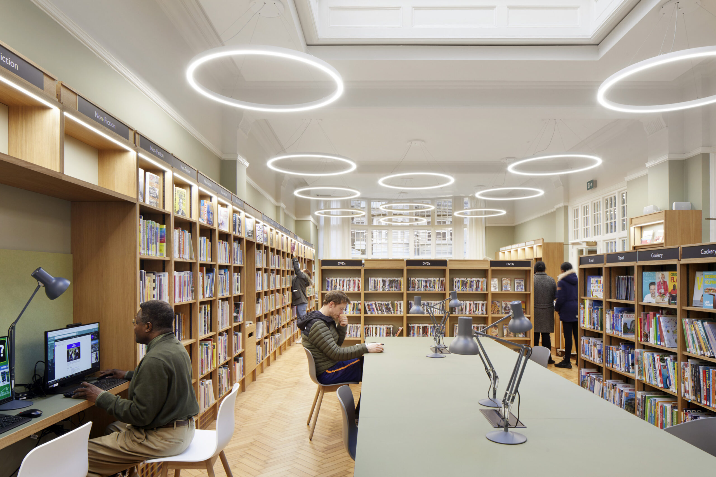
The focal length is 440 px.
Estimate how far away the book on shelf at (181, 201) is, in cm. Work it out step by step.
Edges: (181, 187), (181, 215)
Real size ~ 24.0 cm
Size in the image = 215 - 187 = 28 px
Distance = focal length * real size / size in the image = 440 * 24.0 / 28 = 377.1 cm
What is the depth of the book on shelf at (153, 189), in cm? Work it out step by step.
Edges: (153, 173), (152, 206)
Real size ~ 24.3 cm
Size in the image = sqrt((153 - 152)**2 + (206 - 173)**2) = 33 px
Distance = focal length * real size / size in the image = 440 * 24.3 / 33 = 324.0 cm
